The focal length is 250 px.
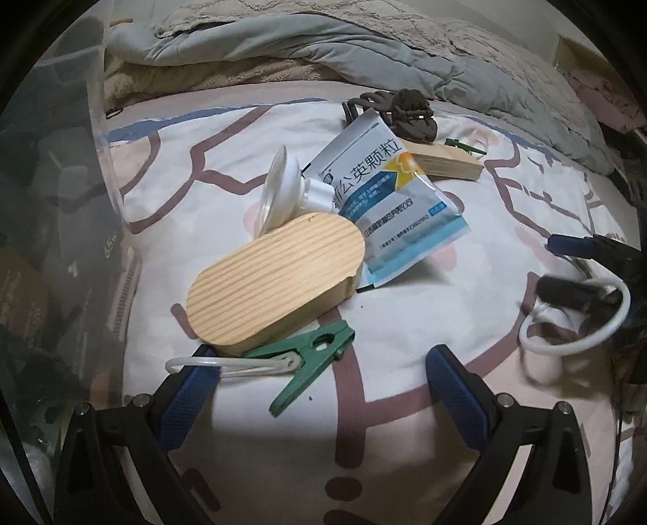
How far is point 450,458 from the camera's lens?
0.08 metres

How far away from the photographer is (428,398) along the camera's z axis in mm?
95

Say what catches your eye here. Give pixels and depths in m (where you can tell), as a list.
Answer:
- blue-white medicine sachet (388,198): 0.120 m
- green clothespin (313,357): 0.104 m
- oval wooden block (277,278): 0.107 m
- clear plastic storage bin (52,222)
- flat wooden board (447,163): 0.165 m
- white suction cup (283,187): 0.113 m

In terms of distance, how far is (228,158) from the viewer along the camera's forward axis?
0.17 meters

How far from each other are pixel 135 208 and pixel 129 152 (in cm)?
7.6

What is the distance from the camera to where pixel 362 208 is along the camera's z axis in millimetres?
129

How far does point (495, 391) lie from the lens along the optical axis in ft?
0.31

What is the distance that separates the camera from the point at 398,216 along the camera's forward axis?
118 mm

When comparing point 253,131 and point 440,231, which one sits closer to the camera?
point 440,231

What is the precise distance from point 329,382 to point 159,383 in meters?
0.09

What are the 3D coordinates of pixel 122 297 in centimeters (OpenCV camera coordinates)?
(-11.9, 1.2, 11.4)

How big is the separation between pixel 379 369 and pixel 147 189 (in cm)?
21.8

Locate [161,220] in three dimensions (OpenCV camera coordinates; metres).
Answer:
(-0.118, -0.042, 0.154)

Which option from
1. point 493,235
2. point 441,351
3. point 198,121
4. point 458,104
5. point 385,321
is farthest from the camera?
point 458,104

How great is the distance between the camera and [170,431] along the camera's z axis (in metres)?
0.06

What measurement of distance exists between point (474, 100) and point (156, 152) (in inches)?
24.88

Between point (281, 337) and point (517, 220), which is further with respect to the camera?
point (517, 220)

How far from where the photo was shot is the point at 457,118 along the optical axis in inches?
8.40
